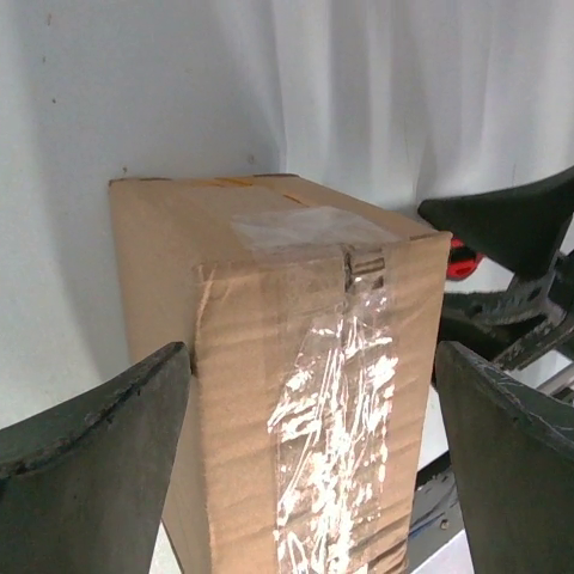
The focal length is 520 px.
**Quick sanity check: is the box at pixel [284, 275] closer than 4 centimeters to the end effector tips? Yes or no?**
Yes

